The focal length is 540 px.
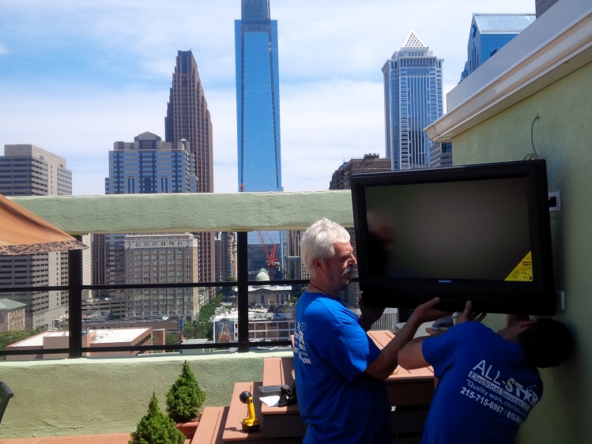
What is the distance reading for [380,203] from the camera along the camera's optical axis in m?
2.34

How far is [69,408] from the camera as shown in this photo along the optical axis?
5211 millimetres

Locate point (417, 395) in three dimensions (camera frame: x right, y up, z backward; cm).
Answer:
(75, -107, -329)

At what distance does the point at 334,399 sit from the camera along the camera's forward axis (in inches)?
81.1

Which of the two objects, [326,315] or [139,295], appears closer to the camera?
[326,315]

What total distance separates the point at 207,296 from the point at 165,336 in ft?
1.94

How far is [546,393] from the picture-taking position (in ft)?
7.41

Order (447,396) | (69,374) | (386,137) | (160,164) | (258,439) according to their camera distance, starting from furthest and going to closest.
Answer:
(160,164) → (386,137) → (69,374) → (258,439) → (447,396)

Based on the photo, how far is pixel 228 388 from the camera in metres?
5.26

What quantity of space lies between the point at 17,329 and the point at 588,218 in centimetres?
544

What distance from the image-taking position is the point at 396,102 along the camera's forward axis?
2746 centimetres

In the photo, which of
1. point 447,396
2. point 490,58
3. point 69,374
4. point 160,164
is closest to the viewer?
point 447,396

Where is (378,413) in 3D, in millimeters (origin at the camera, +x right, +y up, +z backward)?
(325, -749, -2096)

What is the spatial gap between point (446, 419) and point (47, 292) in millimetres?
4708

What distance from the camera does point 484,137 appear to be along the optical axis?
2.88 metres

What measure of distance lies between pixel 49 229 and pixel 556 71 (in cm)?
301

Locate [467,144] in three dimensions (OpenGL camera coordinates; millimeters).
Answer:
(1026, 461, -3172)

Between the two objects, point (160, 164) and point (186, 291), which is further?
point (160, 164)

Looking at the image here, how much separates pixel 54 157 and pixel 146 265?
18520 mm

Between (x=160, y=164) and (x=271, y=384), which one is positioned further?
(x=160, y=164)

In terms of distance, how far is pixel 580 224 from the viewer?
1.88 metres

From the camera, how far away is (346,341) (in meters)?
1.97

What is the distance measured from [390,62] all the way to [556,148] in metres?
33.3
